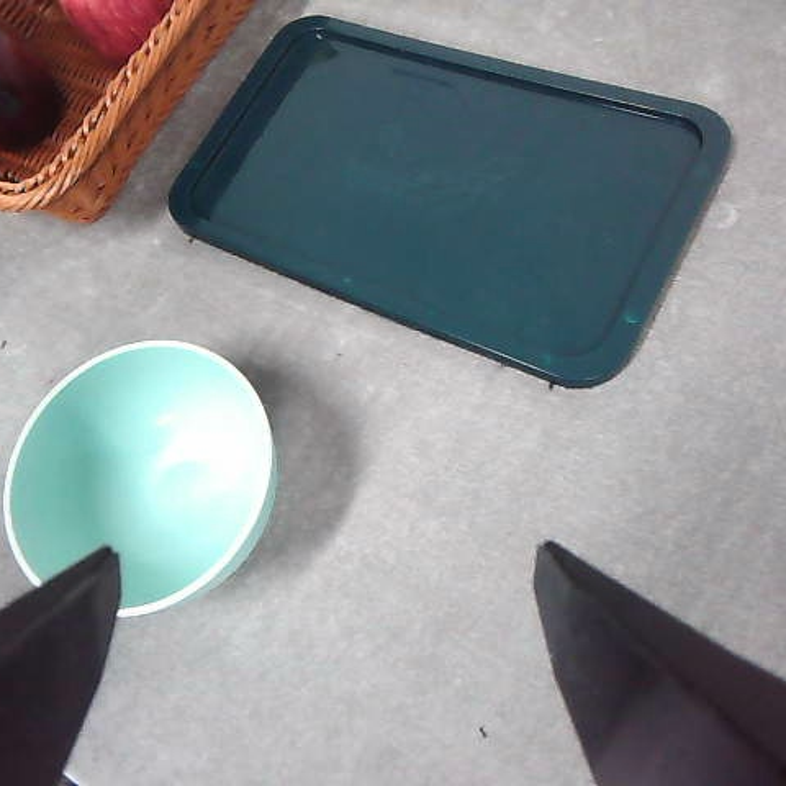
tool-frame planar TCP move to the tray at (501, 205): right: 9 centimeters, then up: 2 centimeters
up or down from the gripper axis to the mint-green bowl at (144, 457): down
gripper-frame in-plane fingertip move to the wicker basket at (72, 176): left: 13 centimeters, then up: 4 centimeters
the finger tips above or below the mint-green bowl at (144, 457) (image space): below
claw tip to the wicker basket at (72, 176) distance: 33 centimeters
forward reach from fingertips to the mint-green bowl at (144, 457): 24 centimeters
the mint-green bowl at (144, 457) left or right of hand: left
